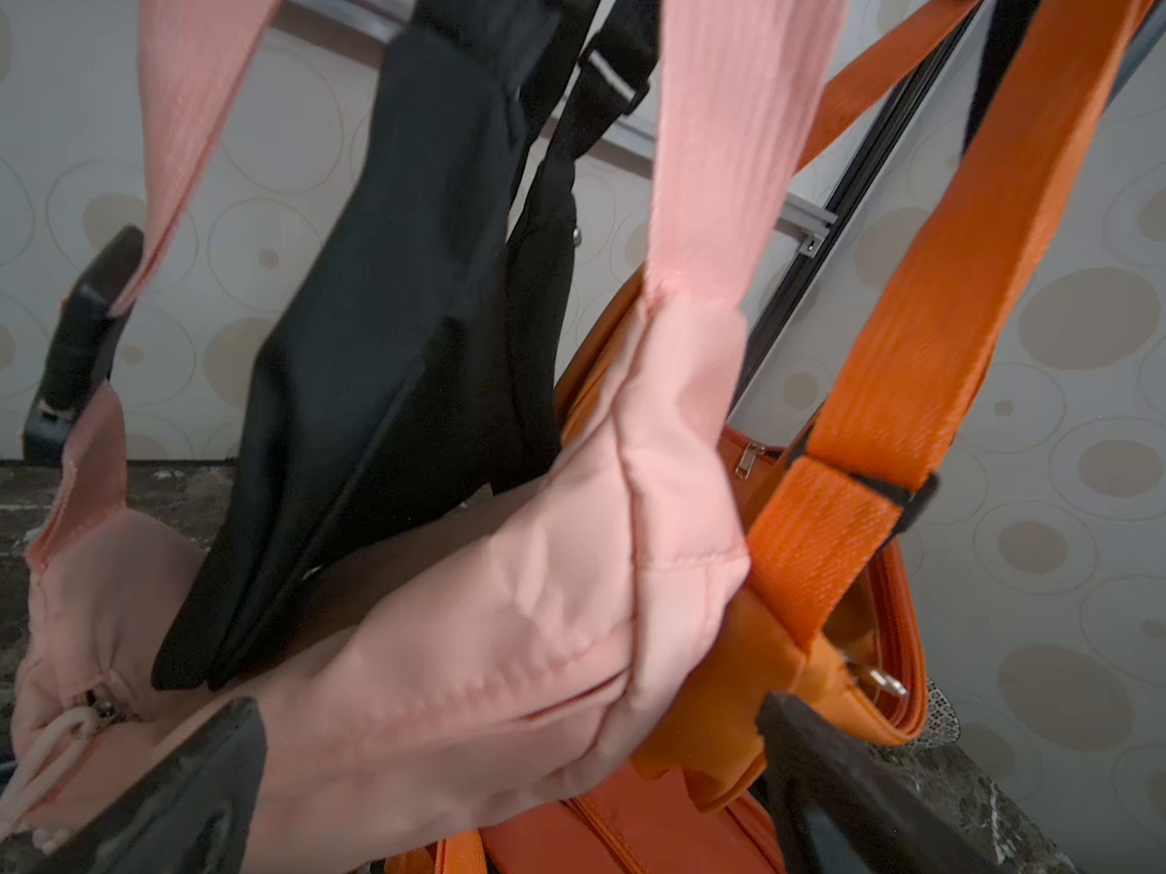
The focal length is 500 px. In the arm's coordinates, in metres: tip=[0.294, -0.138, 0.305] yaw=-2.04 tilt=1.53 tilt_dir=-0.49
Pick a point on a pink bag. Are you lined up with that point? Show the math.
Pink bag: at (459, 652)
Going straight down, the gripper lands at: (494, 756)
Gap right in the image ≈ -0.012 m
Gap up in the image ≈ 0.012 m
Image right, in the arm's axes = (cos(yaw), sin(yaw)) = (cos(-2.04), sin(-2.04)) = (-0.452, -0.892)
Image up, in the arm's axes = (-sin(yaw), cos(yaw)) = (0.892, -0.452)
Move = gap right × image right + gap up × image up = -0.012 × (-0.452, -0.892) + 0.012 × (0.892, -0.452) = (0.016, 0.005) m
Target = tip + move = (0.294, -0.138) + (0.016, 0.005) = (0.310, -0.133) m
Distance to move = √(0.016² + 0.005²) = 0.017 m
Lined up (within 0.02 m)? 0.017 < 0.02, so yes
